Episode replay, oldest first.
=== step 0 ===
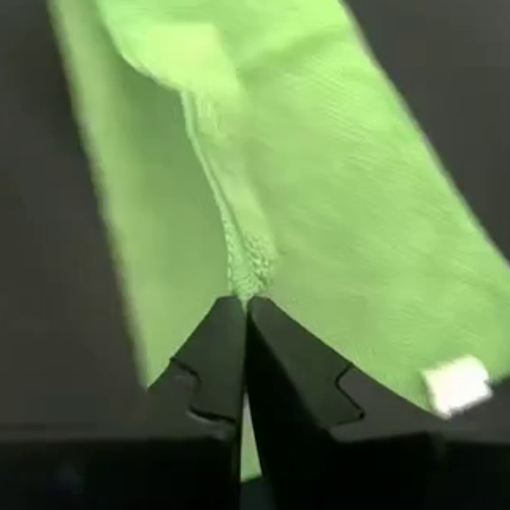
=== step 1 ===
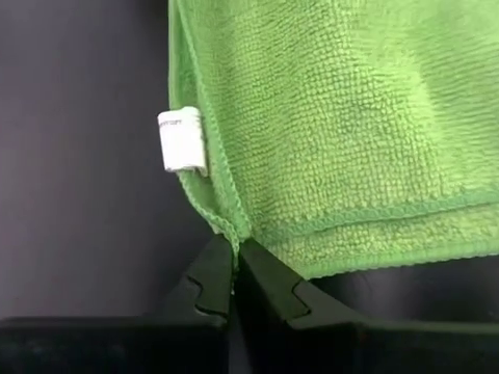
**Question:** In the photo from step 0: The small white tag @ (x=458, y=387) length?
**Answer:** approximately 0.028 metres

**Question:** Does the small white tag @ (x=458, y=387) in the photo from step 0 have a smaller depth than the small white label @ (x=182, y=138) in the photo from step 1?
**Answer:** no

